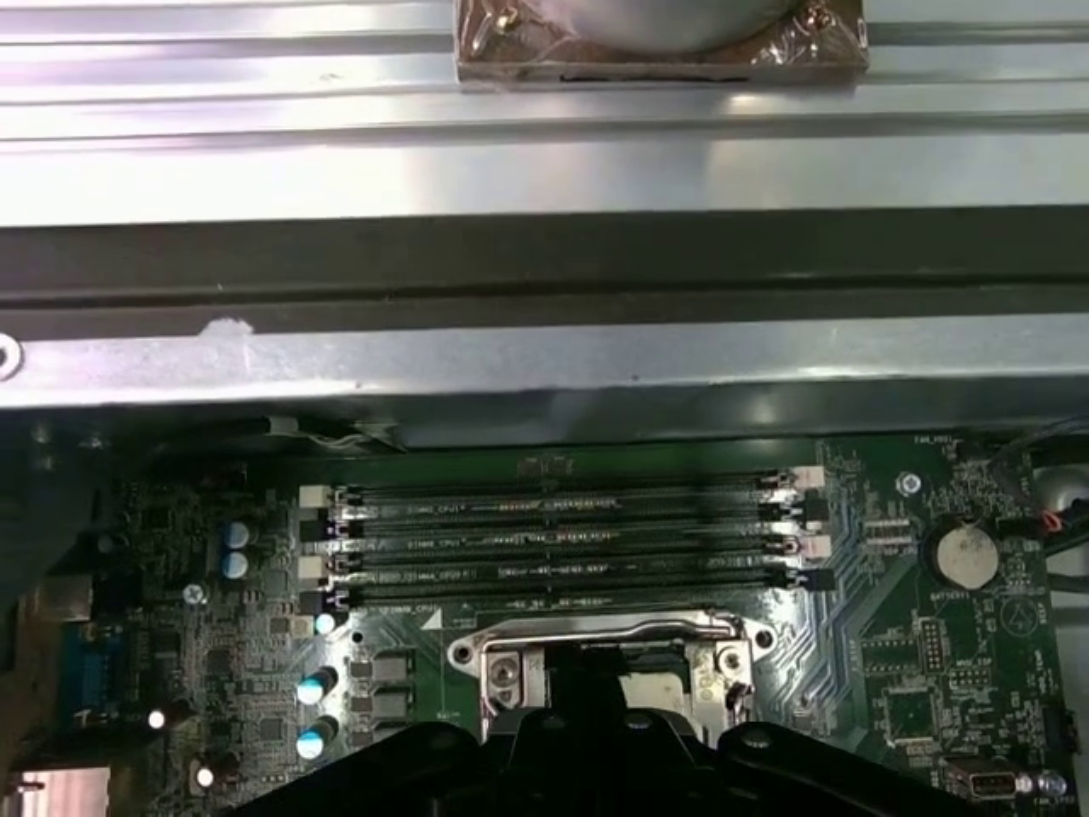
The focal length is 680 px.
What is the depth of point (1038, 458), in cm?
24.0
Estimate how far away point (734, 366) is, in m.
0.071
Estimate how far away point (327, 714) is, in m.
0.206
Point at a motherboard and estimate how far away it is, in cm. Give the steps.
Position in the image: (296, 608)
Edges: (68, 627), (1052, 625)
Apparent span = √((1052 − 68)² + (627 − 625)²) = 984 px
True span ≈ 30.9 cm
Depth = focal length × true span ÷ apparent span = 680 × 30.9 ÷ 984 = 21.4 cm
